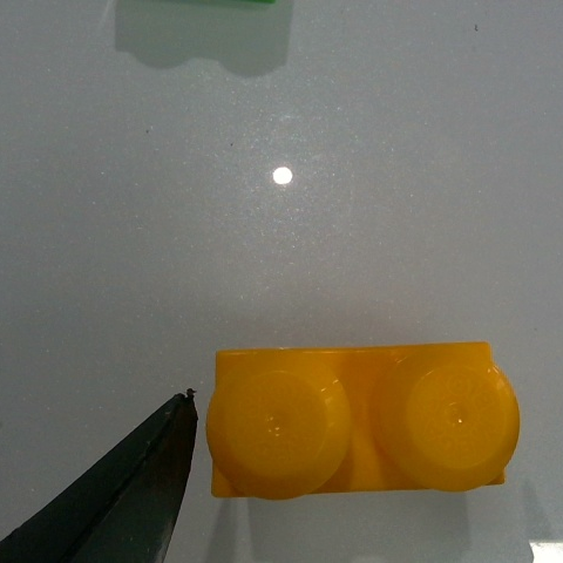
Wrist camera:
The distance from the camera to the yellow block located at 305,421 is 8.3cm.
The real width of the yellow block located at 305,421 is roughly 2.8cm.
